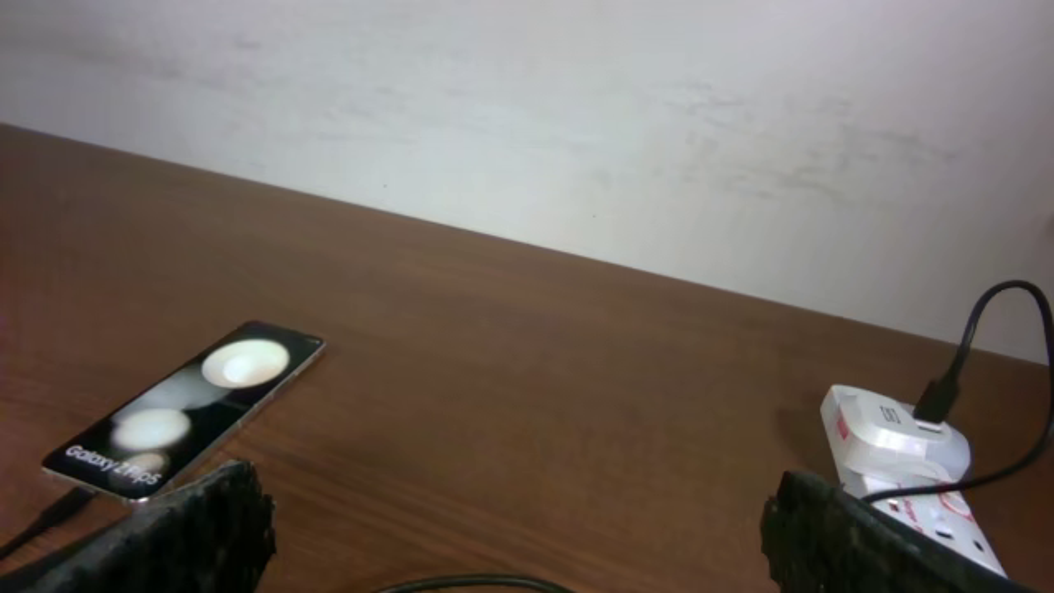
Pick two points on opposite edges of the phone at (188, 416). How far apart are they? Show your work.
Actual span ≈ 16.4 cm
Edge pixels: (85, 485), (308, 336)
Span in the image = √((308 - 85)² + (485 - 336)²) = 268 px
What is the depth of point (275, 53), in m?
0.64
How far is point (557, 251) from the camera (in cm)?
64.2
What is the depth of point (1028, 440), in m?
0.43
